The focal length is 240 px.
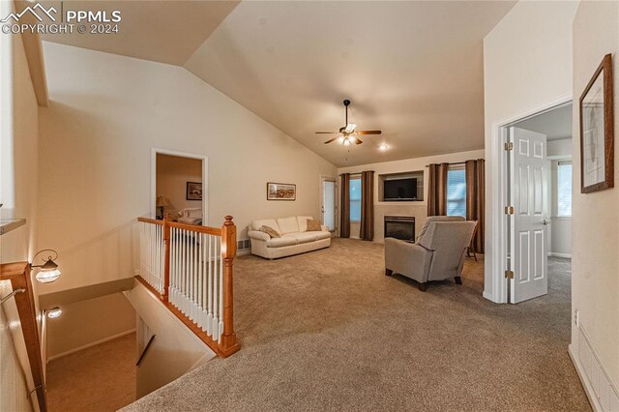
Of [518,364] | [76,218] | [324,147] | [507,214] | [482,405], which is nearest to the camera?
[482,405]

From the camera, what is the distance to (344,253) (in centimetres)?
532

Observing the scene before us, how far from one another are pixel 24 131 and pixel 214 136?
287cm

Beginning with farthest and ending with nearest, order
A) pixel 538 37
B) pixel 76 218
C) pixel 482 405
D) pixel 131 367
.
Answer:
pixel 131 367
pixel 76 218
pixel 538 37
pixel 482 405

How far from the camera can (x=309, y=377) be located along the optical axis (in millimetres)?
1557

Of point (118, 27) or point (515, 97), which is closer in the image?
point (515, 97)

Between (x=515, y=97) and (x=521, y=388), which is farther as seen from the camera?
(x=515, y=97)

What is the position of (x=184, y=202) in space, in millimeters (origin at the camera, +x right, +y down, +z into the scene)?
(-3503, -95, 6742)

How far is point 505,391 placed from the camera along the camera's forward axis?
144 centimetres

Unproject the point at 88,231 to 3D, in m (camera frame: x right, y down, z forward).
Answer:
(-3.07, 0.36, 3.34)

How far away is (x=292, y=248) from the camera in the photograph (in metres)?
5.09

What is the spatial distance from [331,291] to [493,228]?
1995mm

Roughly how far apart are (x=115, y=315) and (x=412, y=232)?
22.3 feet

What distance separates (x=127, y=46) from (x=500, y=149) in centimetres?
506

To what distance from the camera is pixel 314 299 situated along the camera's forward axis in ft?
9.25

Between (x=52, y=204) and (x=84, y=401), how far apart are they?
2807 millimetres

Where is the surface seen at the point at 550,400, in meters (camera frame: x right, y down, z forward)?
(1.37, 1.11, 1.37)

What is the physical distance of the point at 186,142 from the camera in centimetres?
429

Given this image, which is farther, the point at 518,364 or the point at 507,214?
the point at 507,214

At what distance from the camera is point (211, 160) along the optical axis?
4.66 metres

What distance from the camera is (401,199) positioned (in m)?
6.40

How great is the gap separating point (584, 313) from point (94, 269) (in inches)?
202

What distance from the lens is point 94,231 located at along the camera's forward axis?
3385 millimetres
